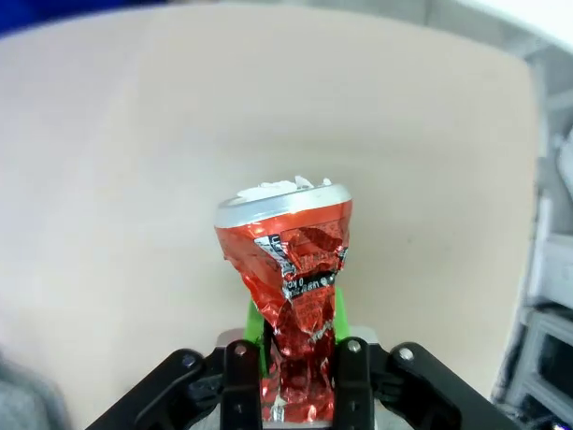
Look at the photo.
By what amount is the point at (63, 170) deeper than the point at (448, 398)? No need to be exact. -> 16 centimeters
I'd like the distance from the camera to the red can at (292, 274). No need to be exact. -> 10 centimeters
Need depth of the point at (436, 303) from the camera. No need to be exact. -> 26 centimeters
